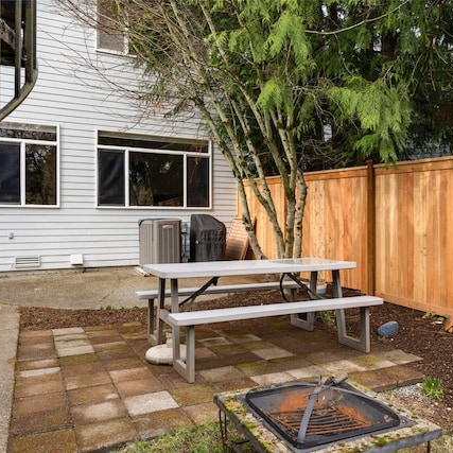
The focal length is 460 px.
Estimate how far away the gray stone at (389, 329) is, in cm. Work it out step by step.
Opposite edges: (377, 329), (399, 329)
True size ≈ 21.4 cm
Size in the image = 399 - 377 = 22 px
Depth = focal length * true size / size in the image = 460 * 21.4 / 22 = 447.5 cm
